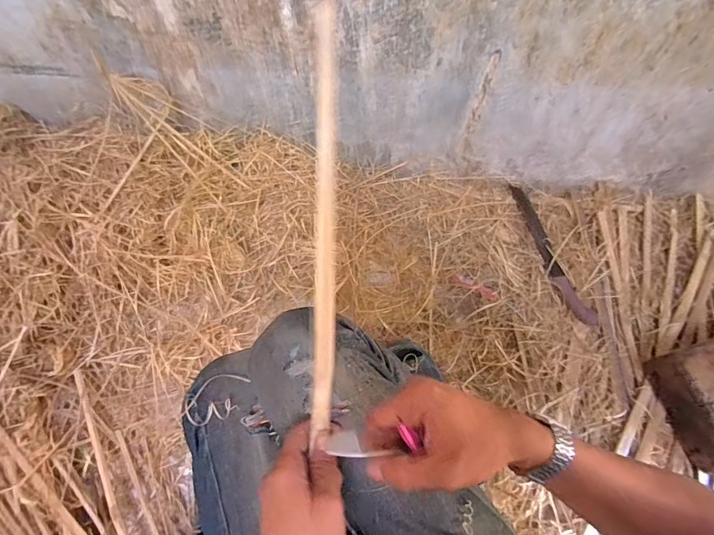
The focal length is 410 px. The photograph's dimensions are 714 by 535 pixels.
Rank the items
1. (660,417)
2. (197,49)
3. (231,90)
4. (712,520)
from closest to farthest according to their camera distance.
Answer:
(712,520) → (660,417) → (197,49) → (231,90)

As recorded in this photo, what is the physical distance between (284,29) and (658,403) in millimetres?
1051

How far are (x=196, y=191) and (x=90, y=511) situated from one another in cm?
68.3

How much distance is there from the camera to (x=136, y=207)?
92.4cm

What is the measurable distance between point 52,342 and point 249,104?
684mm

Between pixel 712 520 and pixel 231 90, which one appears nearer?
pixel 712 520

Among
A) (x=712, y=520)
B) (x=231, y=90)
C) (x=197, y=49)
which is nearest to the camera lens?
(x=712, y=520)

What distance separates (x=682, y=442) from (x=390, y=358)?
26.02 inches

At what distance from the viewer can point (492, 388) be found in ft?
2.796

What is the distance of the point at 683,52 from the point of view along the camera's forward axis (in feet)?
2.605

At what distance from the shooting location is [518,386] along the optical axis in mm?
835

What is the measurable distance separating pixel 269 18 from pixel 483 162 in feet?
2.013

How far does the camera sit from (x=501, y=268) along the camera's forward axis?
3.147 feet

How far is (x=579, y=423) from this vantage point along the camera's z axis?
0.808m

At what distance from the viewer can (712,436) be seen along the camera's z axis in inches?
28.03

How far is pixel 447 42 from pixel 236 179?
58.1cm

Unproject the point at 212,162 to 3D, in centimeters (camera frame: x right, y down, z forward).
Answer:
(-35.7, -26.2, 101.3)

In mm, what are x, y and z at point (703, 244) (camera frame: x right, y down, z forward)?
(844, -56, 988)

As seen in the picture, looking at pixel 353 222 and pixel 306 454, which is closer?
pixel 306 454

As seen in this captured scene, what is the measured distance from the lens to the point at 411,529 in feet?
1.251

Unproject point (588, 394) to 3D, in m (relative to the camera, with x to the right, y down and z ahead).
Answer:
(0.476, 0.262, 0.837)

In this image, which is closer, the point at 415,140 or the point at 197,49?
the point at 197,49

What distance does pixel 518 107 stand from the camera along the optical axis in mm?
921
